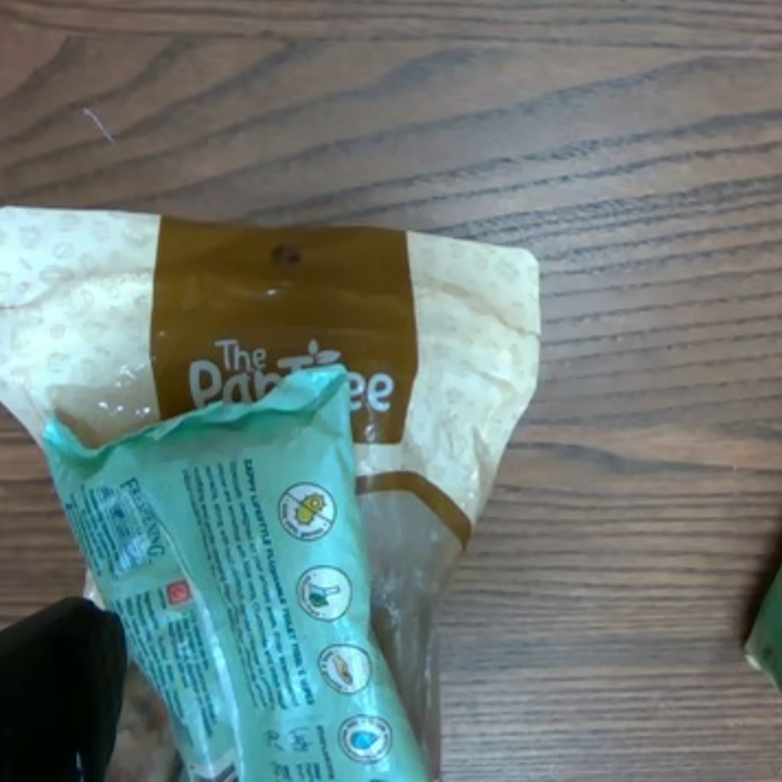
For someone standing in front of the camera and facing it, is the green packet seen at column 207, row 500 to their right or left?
Right

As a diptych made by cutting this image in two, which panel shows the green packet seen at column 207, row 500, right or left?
Left

